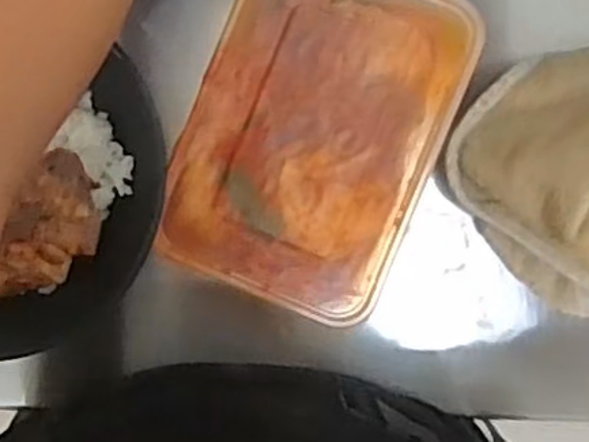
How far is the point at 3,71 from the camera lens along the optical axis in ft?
0.77

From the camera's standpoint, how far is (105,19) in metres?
0.27

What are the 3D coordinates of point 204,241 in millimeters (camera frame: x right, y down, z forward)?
(-46, 10, 417)

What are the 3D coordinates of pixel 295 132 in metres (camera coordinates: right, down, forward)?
(-0.001, -0.045, 0.426)

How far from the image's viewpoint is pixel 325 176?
42.4 cm

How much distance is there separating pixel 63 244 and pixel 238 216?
8.9 cm

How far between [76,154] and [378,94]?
155 millimetres

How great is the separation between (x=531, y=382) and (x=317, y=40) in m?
0.38

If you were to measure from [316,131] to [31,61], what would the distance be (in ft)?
0.67

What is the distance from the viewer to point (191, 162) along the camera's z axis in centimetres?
41.6

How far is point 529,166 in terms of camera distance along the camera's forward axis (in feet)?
1.49

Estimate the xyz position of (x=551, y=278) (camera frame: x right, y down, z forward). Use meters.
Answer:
(0.124, 0.026, 0.475)

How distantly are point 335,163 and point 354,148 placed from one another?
0.46 inches

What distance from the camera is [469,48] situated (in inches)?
16.64

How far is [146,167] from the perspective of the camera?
0.42 meters

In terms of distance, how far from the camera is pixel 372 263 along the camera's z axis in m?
0.43

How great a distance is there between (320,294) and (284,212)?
1.71 inches

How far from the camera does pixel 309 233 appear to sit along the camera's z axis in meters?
0.42
